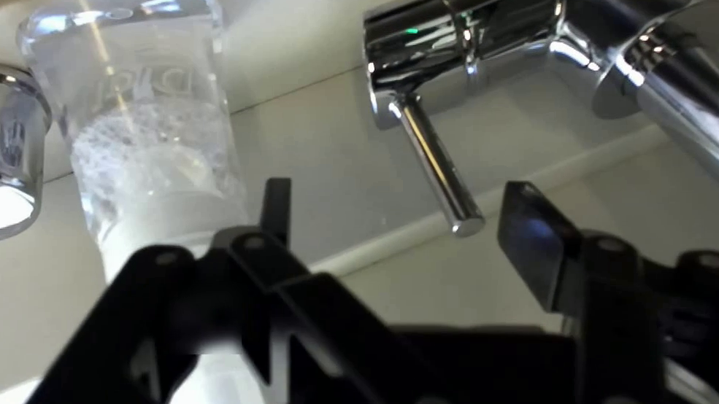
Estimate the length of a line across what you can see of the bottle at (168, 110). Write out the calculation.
Actual span ≈ 5.6 cm
Edges: (66, 143), (224, 93)
Apparent span = √((224 - 66)² + (143 - 93)²) = 166 px
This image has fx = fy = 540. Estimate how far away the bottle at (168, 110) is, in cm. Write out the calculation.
Depth = focal length × actual span / apparent span = 540 × 5.6 / 166 = 18.2 cm
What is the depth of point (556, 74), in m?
0.211
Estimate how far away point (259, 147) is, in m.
0.274
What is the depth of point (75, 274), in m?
0.244
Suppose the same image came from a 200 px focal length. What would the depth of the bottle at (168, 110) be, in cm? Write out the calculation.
Depth = focal length × actual span / apparent span = 200 × 5.6 / 166 = 6.7 cm
